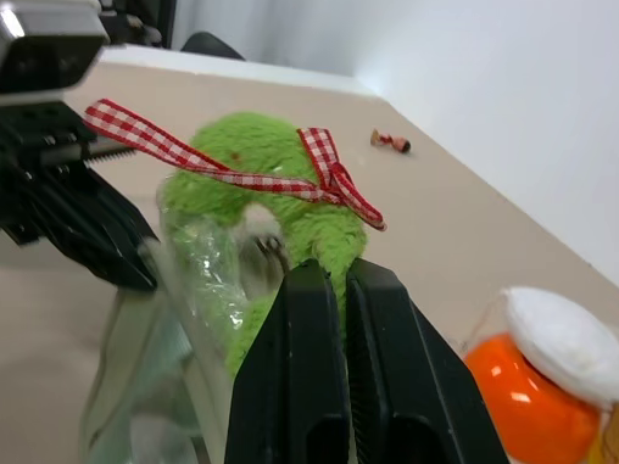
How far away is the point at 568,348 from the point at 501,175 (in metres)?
0.447

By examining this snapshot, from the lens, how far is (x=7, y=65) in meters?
0.177

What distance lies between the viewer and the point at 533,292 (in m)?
0.369

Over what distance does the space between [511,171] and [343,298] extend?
692 mm

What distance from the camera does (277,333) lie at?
0.075 m

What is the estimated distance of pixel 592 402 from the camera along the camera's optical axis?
33.5cm

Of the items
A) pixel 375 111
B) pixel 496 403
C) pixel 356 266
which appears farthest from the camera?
pixel 375 111

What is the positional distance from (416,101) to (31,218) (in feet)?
2.505

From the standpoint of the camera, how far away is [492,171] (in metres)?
0.737

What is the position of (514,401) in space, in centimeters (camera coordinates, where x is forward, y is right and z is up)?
(34.4, 14.4, -11.9)

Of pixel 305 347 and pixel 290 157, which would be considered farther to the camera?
pixel 290 157

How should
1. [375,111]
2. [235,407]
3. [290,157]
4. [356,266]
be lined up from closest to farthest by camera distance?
[235,407] → [356,266] → [290,157] → [375,111]

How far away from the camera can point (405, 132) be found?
84.6cm

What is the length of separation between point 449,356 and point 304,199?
0.174 feet

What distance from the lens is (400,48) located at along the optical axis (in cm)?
88.8

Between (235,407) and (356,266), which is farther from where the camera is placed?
(356,266)

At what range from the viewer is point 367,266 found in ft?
0.309

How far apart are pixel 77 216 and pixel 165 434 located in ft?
0.318

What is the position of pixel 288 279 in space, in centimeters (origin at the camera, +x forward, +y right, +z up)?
(8.7, -0.4, -0.9)

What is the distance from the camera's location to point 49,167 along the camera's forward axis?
7.84 inches

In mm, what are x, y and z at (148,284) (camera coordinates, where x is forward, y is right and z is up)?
(184, -63, -20)

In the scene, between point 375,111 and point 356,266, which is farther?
point 375,111

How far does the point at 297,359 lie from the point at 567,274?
2.035 feet
